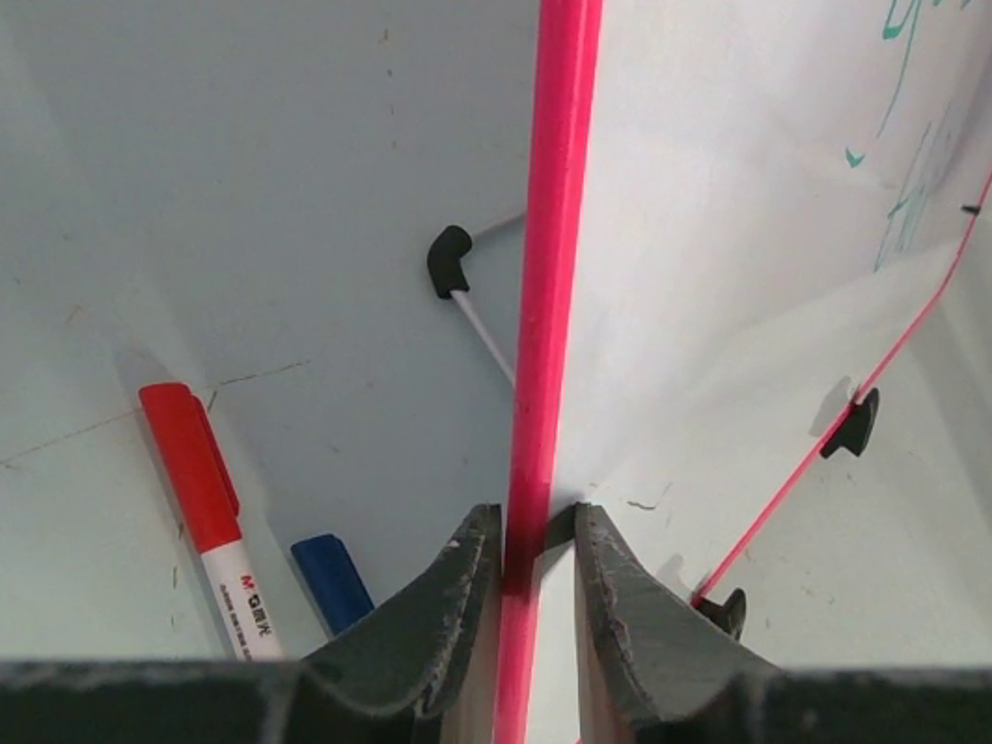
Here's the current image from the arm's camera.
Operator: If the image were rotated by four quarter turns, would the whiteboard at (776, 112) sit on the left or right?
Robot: right
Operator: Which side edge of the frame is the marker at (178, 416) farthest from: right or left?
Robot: right
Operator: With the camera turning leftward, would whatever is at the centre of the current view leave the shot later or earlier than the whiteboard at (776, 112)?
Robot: later
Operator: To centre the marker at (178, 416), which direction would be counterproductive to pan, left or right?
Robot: right
